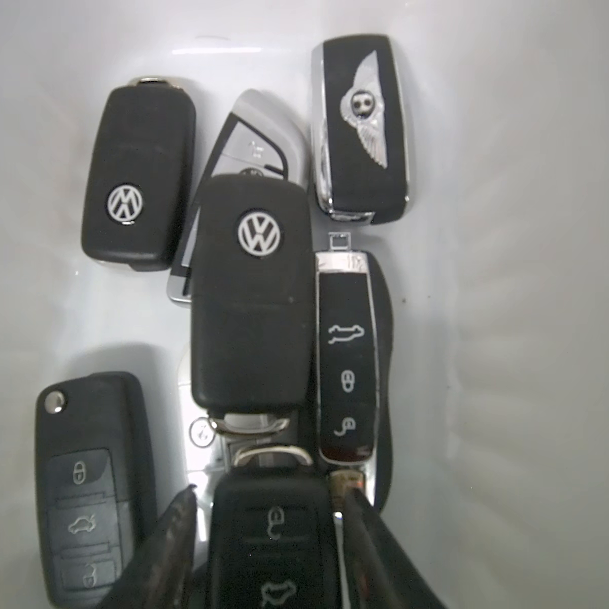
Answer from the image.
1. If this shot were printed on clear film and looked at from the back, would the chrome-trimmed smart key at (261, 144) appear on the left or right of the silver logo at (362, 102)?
Right.
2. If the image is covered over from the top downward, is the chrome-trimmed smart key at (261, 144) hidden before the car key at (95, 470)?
Yes.
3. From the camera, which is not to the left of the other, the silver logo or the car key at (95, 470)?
The silver logo.
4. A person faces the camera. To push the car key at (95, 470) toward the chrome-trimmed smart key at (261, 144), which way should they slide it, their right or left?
Left.
